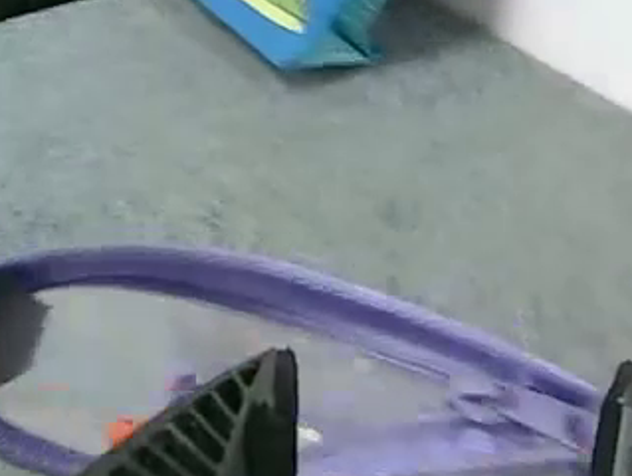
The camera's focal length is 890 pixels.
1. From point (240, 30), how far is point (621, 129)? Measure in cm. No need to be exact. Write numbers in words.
Twenty-four centimetres.
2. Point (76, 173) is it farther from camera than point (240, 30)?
No.
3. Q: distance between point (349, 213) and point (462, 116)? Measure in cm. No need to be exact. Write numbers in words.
Eleven centimetres.
